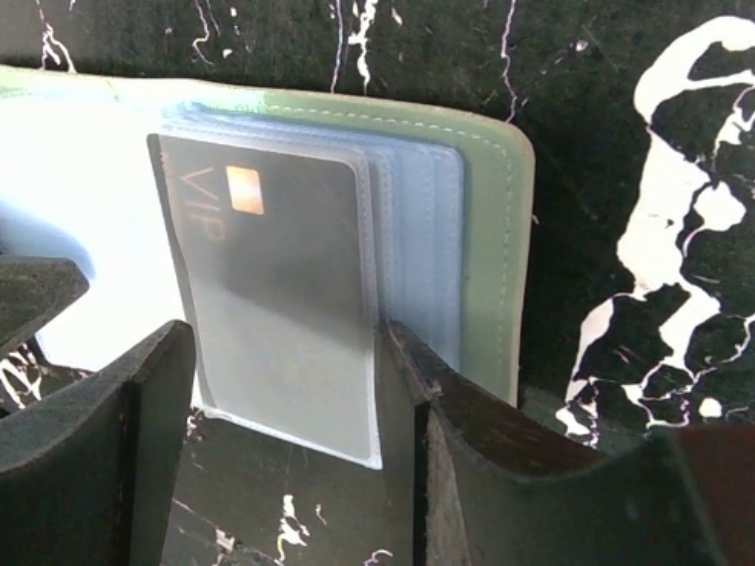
Forward gap along the gripper's pointing direction between gripper tips and the thin credit card seen at (266, 218)? In centimetres, please.
Answer: 2.3 centimeters
How far do I need to slide sideways to line up with the thin credit card seen at (266, 218)? In centimetres, please.
Answer: 0.3 centimeters left
